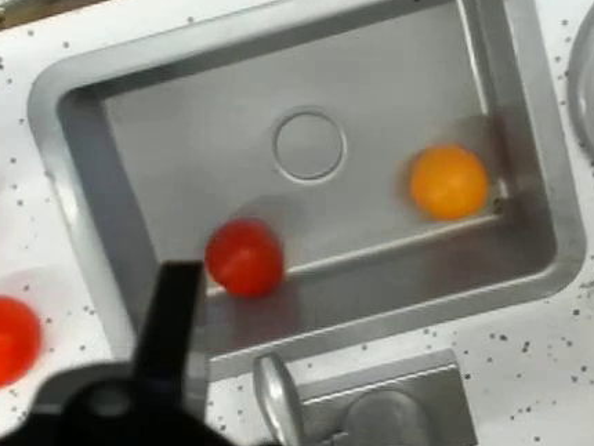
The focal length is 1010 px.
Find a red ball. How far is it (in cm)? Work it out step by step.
Position in the image: (245, 257)
Edges: (244, 218), (244, 297)
Apparent size = 297 - 218 = 79 px
Physical size ~ 4.4 cm
Distance = focal length * physical size / apparent size = 1010 * 4.4 / 79 = 56.3 cm
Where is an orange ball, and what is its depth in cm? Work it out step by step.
Position in the image: (449, 184)
Edges: (406, 182), (491, 182)
Apparent size = 491 - 406 = 85 px
Physical size ~ 4.5 cm
Distance = focal length * physical size / apparent size = 1010 * 4.5 / 85 = 53.5 cm
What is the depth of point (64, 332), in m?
0.532
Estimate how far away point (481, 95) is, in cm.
56.3
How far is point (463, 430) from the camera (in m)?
0.545
